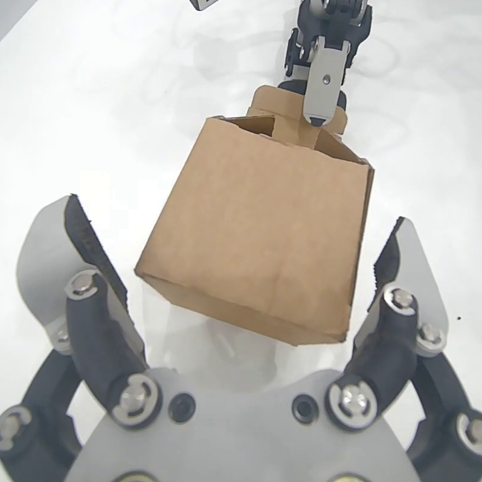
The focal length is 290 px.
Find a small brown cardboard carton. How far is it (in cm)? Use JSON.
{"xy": [254, 243], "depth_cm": 11.1}
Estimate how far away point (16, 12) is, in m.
1.289
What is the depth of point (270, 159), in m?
0.130
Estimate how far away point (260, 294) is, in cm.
10.2
